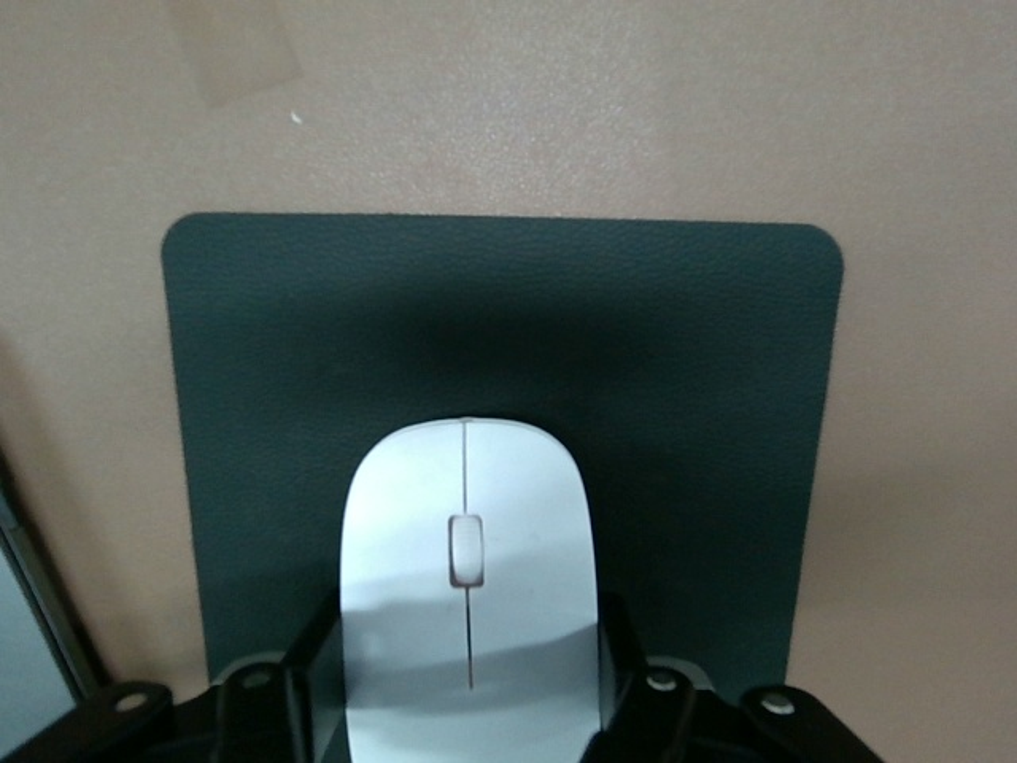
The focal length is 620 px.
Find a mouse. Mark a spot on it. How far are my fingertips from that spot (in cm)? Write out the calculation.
Where the fingertips would meet: pixel (474, 621), depth ≈ 16.4 cm
Mouse: pixel (467, 571), depth ≈ 13.6 cm
Ahead = object depth - fingertip depth = 13.6 - 16.4 = -2.8 cm
Right of the fingertips ≈ 0.0 cm
Down from the fingertips ≈ -2.2 cm
Straight-line distance = √(ahead² + right² + down²) = √((-2.8)² + 0.0² + (-2.2)²) = 3.6 cm
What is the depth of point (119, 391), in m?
0.153
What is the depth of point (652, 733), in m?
0.095
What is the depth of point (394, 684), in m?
0.136
